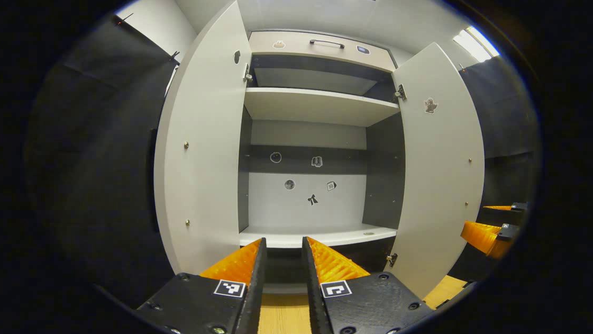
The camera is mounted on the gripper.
what depth is the surface at column 281, row 140 at
A. 48.6 in
B. 24.0 in
B
what depth is the surface at column 397, row 98 at
A. 25.3 in
B. 15.4 in
B
what depth is the surface at column 344, row 199 at
A. 17.7 in
B. 25.5 in
B
